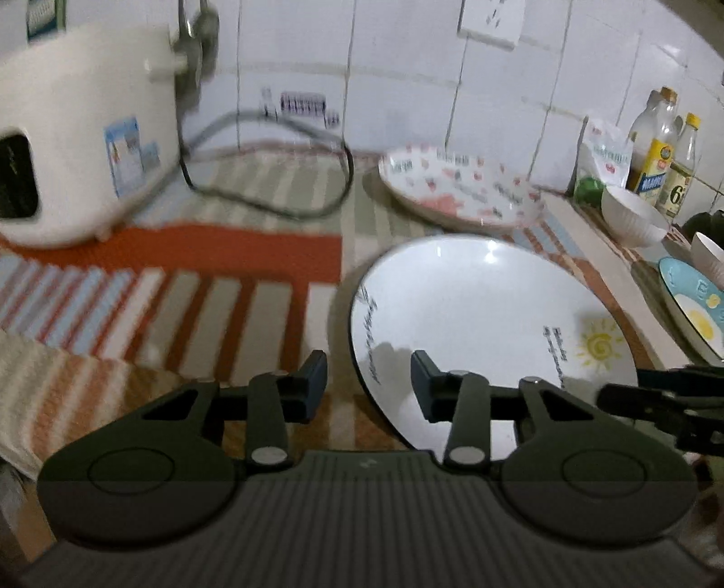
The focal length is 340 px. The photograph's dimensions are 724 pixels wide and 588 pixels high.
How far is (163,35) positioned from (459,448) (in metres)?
0.43

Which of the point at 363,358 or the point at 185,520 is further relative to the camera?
the point at 363,358

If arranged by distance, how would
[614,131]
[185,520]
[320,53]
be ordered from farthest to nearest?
[614,131] → [320,53] → [185,520]

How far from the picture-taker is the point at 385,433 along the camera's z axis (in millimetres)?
168

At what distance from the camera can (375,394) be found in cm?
15.6

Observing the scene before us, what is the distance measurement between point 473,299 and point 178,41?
0.48 meters

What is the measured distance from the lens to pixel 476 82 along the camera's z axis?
1.308 feet

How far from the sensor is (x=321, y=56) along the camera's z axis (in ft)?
1.23

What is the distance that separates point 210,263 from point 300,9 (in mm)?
349

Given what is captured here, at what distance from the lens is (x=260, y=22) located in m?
0.34

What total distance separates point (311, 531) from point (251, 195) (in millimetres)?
347

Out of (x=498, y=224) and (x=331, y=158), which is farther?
(x=331, y=158)

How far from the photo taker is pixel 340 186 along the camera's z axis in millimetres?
380

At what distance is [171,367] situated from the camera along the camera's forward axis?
17.7cm

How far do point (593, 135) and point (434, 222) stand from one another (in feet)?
1.21

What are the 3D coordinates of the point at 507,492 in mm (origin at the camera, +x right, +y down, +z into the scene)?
(25, 38, 47)

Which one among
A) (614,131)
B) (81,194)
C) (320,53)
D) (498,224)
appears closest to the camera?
(81,194)

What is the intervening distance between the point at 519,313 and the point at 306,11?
0.43 meters

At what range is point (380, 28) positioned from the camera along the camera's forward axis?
352mm

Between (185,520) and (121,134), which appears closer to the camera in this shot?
(185,520)

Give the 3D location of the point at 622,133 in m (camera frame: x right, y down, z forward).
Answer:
(0.449, -0.254, 0.418)

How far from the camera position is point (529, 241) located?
1.107 ft

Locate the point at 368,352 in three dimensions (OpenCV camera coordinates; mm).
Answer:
(2, 40, 181)
